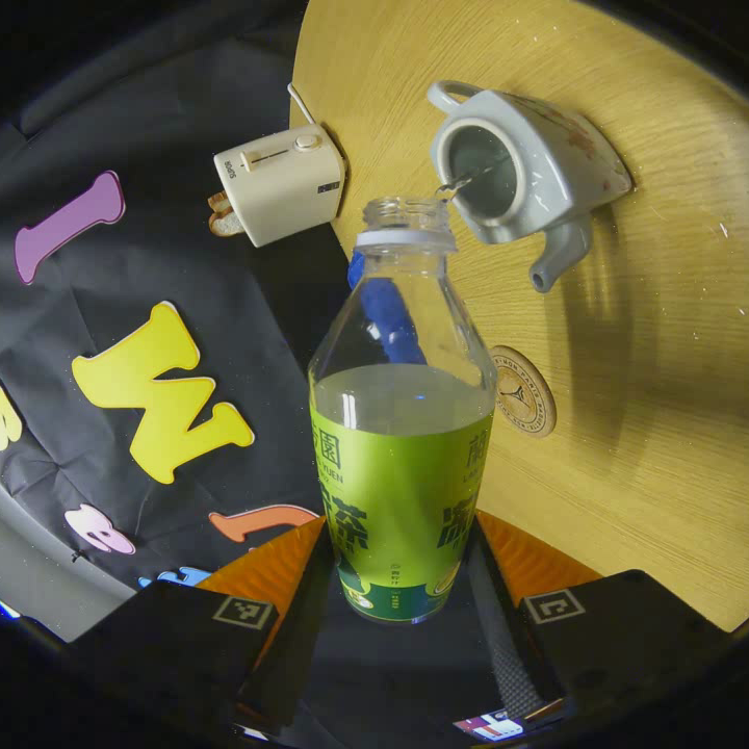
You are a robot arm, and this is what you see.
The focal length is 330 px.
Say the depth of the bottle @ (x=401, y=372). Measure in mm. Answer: 84 mm, roughly.
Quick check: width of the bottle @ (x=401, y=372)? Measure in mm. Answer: Best guess: 51 mm.
